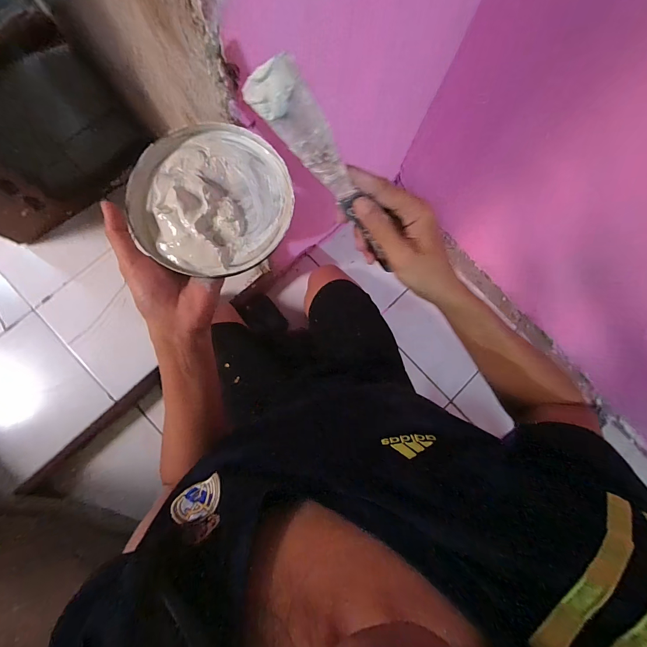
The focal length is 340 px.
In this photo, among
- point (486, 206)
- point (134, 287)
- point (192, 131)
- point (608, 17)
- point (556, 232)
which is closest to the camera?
point (134, 287)

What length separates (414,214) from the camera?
28.0cm

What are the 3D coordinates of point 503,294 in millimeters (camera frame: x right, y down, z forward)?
(525, -86, 980)

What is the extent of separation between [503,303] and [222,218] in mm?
925

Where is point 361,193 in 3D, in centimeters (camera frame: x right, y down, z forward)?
(3.2, -10.8, 28.0)

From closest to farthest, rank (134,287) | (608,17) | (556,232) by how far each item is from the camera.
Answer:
(134,287), (608,17), (556,232)

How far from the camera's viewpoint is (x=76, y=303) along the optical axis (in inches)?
32.75

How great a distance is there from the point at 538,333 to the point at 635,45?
26.70 inches

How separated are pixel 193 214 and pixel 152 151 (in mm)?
76

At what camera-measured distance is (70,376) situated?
878mm

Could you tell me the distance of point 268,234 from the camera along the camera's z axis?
0.319m

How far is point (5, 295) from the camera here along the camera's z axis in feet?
2.660

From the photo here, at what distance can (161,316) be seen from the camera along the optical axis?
0.295m

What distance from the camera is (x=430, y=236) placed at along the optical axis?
0.285 metres

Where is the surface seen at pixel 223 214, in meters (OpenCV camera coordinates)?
(-0.093, -0.101, 0.312)

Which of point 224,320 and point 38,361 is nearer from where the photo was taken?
point 224,320

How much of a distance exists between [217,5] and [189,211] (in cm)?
15.8

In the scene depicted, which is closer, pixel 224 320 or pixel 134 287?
pixel 134 287

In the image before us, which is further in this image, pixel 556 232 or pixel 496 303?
pixel 496 303

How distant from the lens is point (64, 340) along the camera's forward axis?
0.803m

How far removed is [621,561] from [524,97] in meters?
0.836

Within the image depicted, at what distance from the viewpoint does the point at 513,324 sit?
3.281 feet

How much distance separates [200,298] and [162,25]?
0.275 meters
